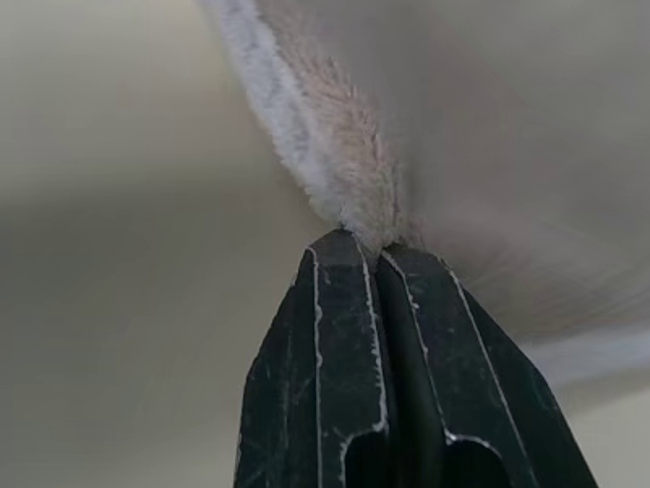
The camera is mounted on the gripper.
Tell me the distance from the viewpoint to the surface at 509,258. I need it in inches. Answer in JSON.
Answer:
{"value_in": 4.1}
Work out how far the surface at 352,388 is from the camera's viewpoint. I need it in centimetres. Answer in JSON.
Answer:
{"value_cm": 6.2}
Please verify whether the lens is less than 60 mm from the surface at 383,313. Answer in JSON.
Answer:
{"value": false}
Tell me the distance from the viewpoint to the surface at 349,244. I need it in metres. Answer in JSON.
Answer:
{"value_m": 0.084}
